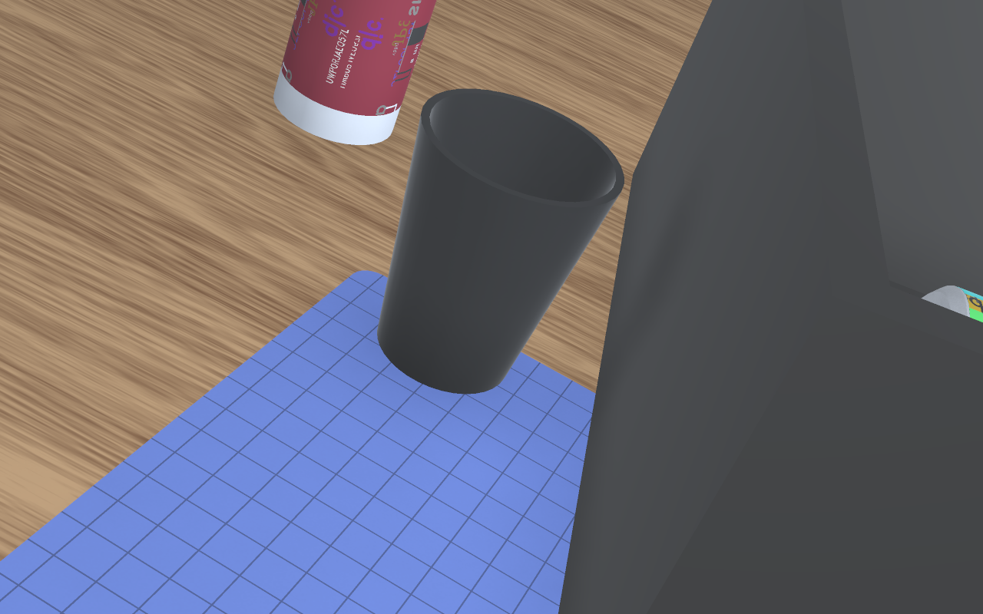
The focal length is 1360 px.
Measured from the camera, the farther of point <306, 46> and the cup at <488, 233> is point <306, 46>.
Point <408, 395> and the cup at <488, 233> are 3 inches apart.
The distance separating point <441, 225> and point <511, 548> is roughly 4 inches.
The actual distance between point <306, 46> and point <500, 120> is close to 5 inches.
